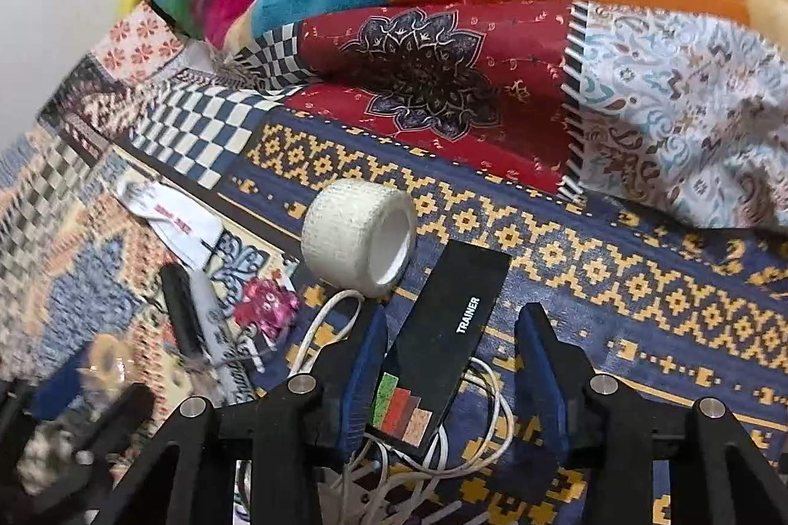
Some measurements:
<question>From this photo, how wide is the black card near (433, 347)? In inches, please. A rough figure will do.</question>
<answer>About 1in.</answer>
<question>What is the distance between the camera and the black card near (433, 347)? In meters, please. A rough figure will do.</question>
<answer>About 0.12m.</answer>
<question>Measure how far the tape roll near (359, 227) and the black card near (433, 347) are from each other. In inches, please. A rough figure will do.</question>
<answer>About 2in.</answer>
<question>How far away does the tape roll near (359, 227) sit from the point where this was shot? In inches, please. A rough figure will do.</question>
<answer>About 4in.</answer>
